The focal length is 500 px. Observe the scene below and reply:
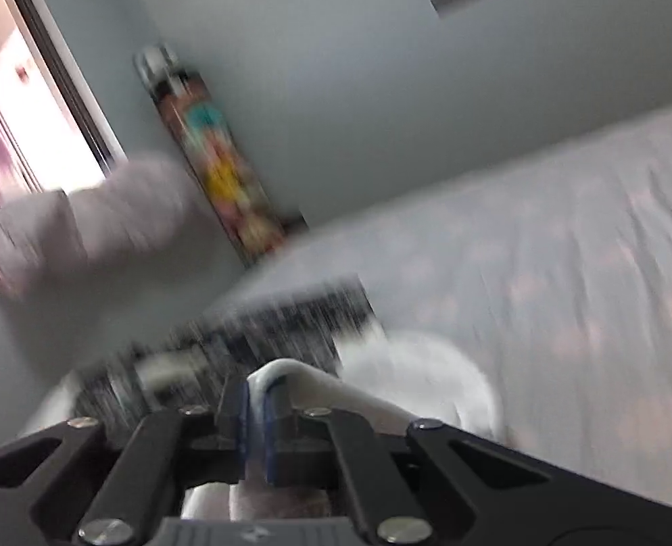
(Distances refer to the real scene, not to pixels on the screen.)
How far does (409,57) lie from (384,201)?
67.9 cm

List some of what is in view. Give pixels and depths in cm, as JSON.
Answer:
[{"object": "bed", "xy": [639, 250], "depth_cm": 65.6}]

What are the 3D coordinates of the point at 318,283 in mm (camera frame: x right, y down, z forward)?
(-41, 25, 1210)

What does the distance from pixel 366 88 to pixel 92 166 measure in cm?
134.3

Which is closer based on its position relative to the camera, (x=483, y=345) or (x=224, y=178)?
(x=483, y=345)

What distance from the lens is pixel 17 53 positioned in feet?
7.640

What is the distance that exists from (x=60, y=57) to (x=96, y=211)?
36.50 inches

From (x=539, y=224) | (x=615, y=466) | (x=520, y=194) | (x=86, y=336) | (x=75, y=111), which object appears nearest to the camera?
(x=615, y=466)

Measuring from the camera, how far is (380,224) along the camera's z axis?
4.693ft

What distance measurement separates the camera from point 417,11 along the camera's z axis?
1896 millimetres

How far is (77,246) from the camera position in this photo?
1644mm

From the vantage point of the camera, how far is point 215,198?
2.447 m

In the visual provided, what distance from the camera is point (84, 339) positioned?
174.0cm

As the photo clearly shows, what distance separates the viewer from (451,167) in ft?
7.030

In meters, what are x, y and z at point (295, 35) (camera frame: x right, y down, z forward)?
(-0.160, -1.085, 2.134)

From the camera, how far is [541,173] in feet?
3.840

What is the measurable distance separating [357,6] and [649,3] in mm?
1250

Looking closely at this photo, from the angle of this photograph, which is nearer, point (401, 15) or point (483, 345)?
point (483, 345)
